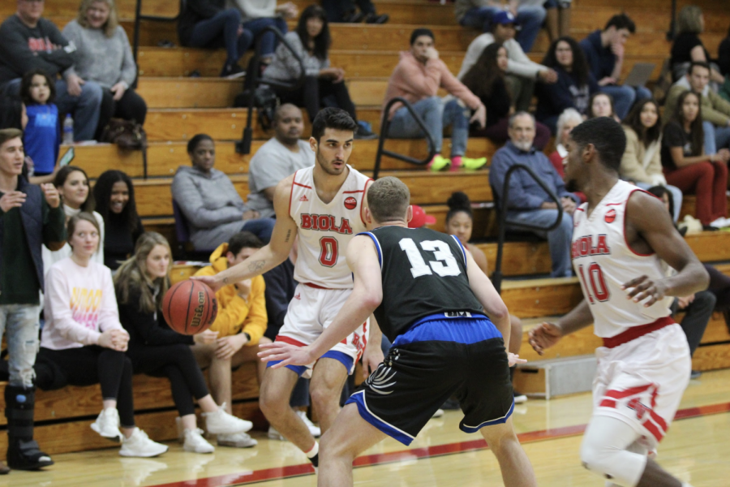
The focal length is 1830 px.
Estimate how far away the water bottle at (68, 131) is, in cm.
1507.0
